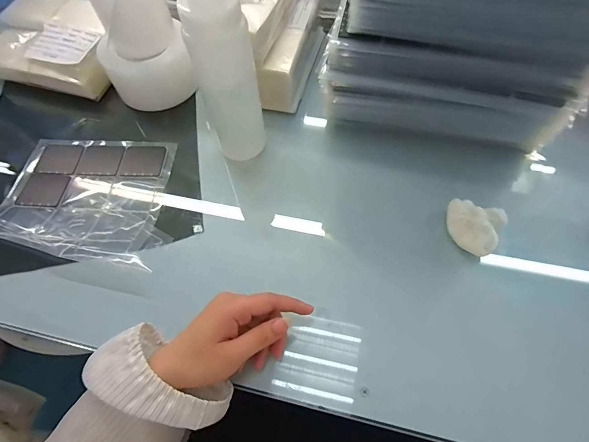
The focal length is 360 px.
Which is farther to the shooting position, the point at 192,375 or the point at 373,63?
the point at 373,63

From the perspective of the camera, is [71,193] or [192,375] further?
[71,193]

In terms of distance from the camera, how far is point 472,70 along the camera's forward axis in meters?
0.387

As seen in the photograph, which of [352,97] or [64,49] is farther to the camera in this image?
[64,49]

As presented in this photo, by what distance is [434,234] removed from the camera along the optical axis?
555 mm

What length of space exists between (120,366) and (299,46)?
0.428 m

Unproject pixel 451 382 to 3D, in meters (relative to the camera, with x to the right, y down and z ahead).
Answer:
(0.222, 0.227, 0.513)

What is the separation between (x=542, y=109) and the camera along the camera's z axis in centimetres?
39.3

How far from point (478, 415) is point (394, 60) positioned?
46.1 cm

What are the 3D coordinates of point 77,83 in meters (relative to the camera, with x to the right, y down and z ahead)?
(-0.317, -0.201, 0.519)

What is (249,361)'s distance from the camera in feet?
1.135

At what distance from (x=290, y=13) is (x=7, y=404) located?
0.712 metres

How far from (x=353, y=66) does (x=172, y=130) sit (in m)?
0.287

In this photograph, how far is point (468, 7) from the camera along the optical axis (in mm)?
351

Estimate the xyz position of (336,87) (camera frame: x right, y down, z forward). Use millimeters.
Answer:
(51, -163, 434)

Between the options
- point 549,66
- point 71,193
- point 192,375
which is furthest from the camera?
point 71,193

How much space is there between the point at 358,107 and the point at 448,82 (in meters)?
0.104

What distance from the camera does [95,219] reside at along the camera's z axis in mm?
438

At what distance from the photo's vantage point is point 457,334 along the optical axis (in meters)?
0.530

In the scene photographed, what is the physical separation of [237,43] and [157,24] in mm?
193

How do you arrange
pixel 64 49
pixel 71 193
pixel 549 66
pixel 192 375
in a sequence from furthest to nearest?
pixel 64 49
pixel 71 193
pixel 549 66
pixel 192 375

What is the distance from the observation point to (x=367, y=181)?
566 mm

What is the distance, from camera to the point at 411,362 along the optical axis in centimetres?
55.1
